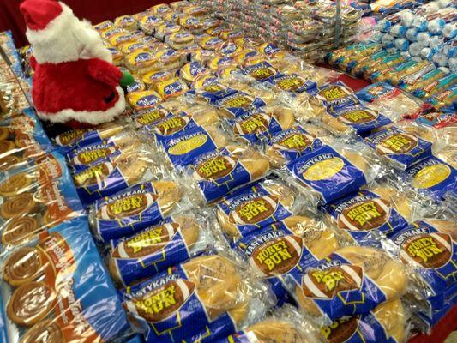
Estimate the camera's range to the plush toy's red coat near (75, 86). Measure in millimeters. Leave out the unit.
963

The plush toy's red coat near (75, 86) is how far from the brown pastry crust near (31, 303)? Measure in millimeters. Leave out the unit.
459

What's the depth of the spot at (238, 168) in this frame? Measure in millimeters. Leave out the unit.
821

Which sits closer to the camera, the spot at (245, 186) or the spot at (378, 258), in this frame?
spot at (378, 258)

Is the spot at (346, 222) more in the foreground than the clear plastic wrapper near (346, 283)? Yes or no?
no

What distance separates the brown pastry crust near (31, 303) from the camera? Measure in millimeters. Leave out the unit.
626

